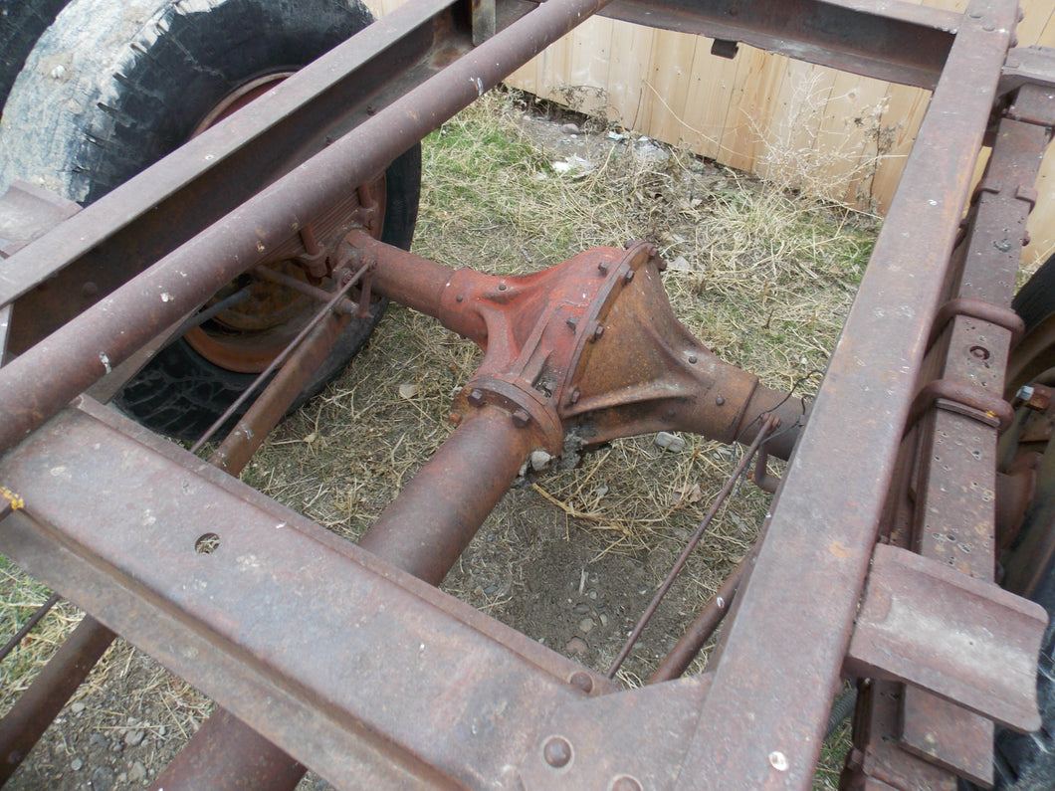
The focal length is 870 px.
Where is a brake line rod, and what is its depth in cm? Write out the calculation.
Position in the image: (695, 541)
Edges: (608, 676), (774, 417)
Size in the image = √((774 - 608)² + (676 - 417)²) = 308 px
Physical size ≈ 42.0 cm
Distance from the camera = focal length × physical size / size in the image = 870 × 42.0 / 308 = 118.6 cm
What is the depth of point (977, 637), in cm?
80.8
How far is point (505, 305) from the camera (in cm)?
162.6
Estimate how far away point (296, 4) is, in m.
1.601
